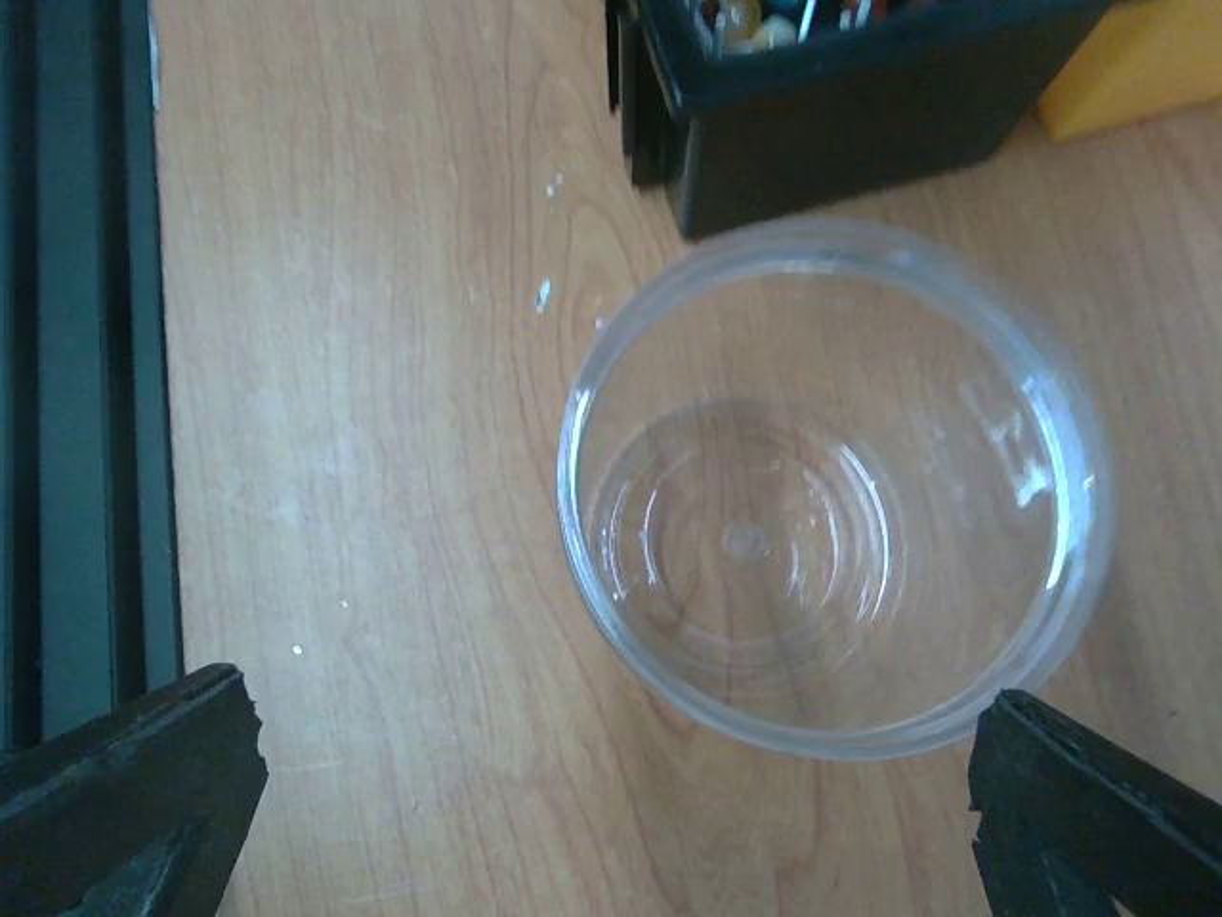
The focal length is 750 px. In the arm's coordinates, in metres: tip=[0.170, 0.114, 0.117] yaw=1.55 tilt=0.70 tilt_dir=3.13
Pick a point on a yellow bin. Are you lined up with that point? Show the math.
Yellow bin: at (1152, 58)
Where the gripper would land if lowered vertically: (623, 682)
Offset right in the picture ≈ 0.140 m
Offset up in the picture ≈ 0.163 m
Picture right, in the arm's axes = (cos(yaw), sin(yaw)) = (cos(1.55), sin(1.55)) = (0.021, 1.000)
Picture up, in the arm's axes = (-sin(yaw), cos(yaw)) = (-1.000, 0.021)
Move = offset right × picture right + offset up × picture up = 0.140 × (0.021, 1.000) + 0.163 × (-1.000, 0.021) = (-0.160, 0.143) m
Goal = tip + move = (0.170, 0.114) + (-0.160, 0.143) = (0.010, 0.257) m
Distance to move = √((-0.160)² + 0.143²) = 0.215 m
Lined up (within 0.02 m)? 0.215 ≥ 0.02, so no
